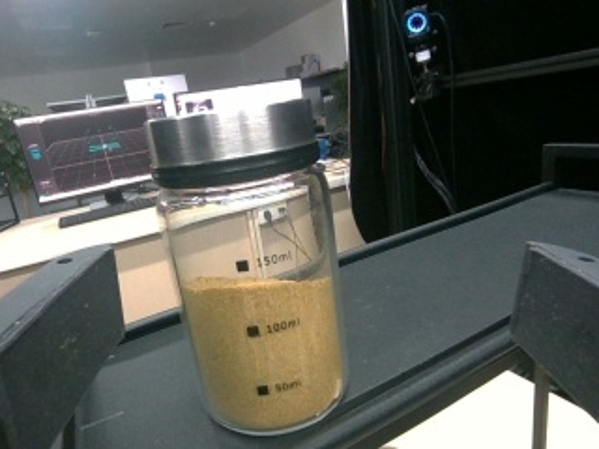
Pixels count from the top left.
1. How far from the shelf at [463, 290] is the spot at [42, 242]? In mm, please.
1560 mm
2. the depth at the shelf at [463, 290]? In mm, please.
210 mm
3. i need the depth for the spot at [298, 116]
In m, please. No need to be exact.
0.12 m
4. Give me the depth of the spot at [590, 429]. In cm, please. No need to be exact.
40 cm
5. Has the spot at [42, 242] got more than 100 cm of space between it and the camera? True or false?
true
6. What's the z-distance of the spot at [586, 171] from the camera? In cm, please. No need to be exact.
33 cm
